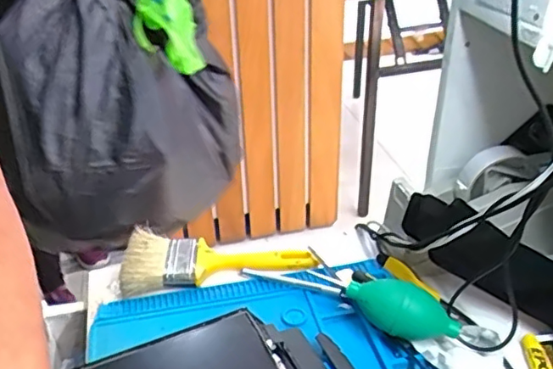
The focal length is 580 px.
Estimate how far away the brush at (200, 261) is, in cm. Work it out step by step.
Edges: (118, 286), (313, 255)
Actual span parallel to the image plane ≈ 22.5 cm
Span in pixels = √((313 − 118)² + (286 − 255)²) = 197 px
Depth = focal length × actual span / span in pixels = 580 × 22.5 / 197 = 66.2 cm
